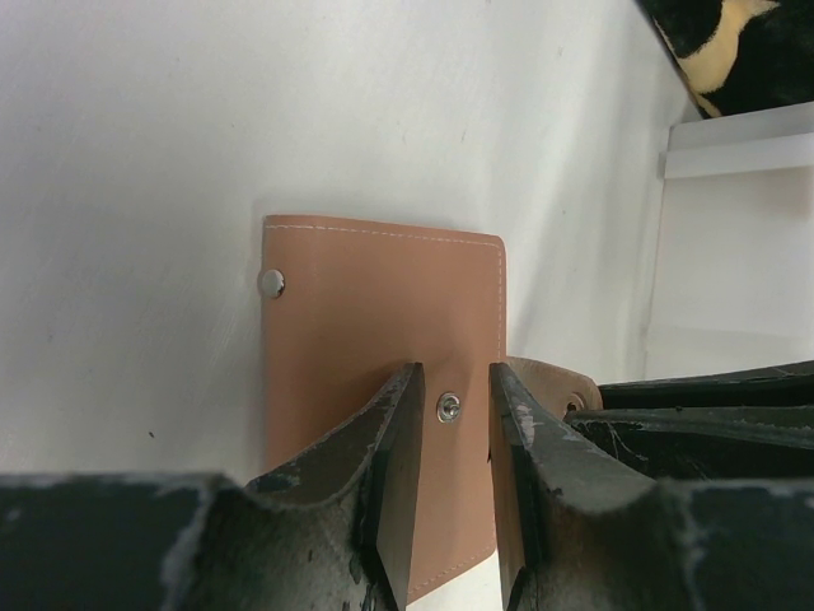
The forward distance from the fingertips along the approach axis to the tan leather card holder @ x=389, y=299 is 1.3 cm.
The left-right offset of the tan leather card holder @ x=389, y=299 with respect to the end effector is 1.6 cm to the left.
